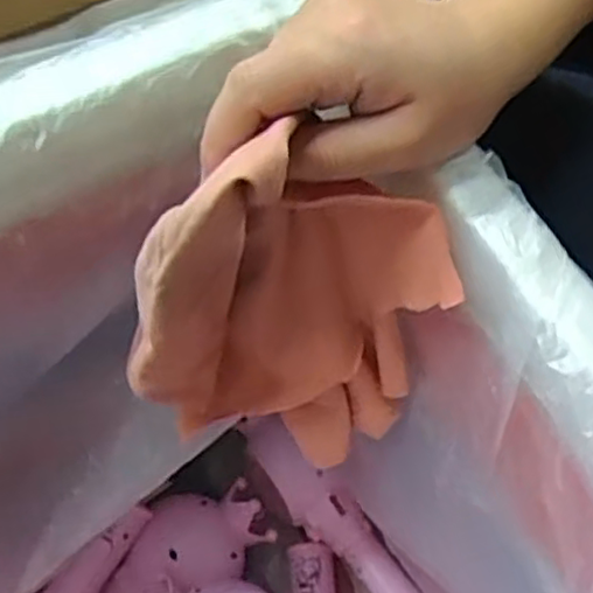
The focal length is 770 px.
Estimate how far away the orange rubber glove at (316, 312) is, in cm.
30.7
